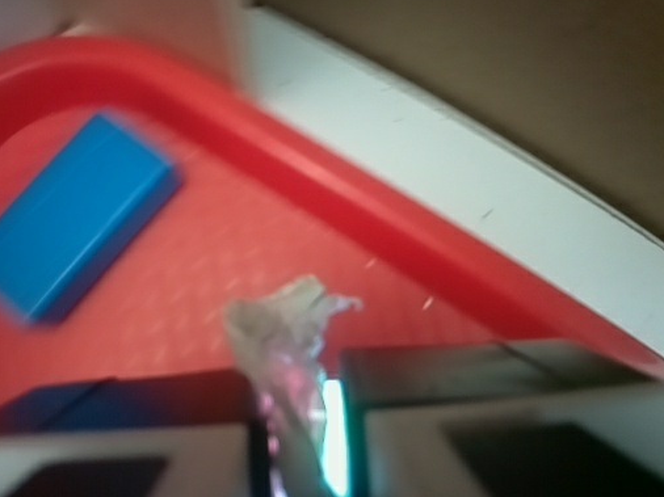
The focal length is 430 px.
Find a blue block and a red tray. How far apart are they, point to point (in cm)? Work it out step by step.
Blue block: pixel (108, 182), depth ≈ 12.5 cm
Red tray: pixel (268, 211), depth ≈ 13.9 cm
Offset in the image plane ≈ 4.6 cm
Depth offset = 13.9 − 12.5 = 1.4 cm
Total distance = √(offset in the image plane² + depth offset²) = √(4.6² + 1.4²) = 4.8 cm
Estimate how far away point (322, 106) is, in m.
0.151
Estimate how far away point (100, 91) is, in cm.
13.7
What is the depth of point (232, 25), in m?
0.110
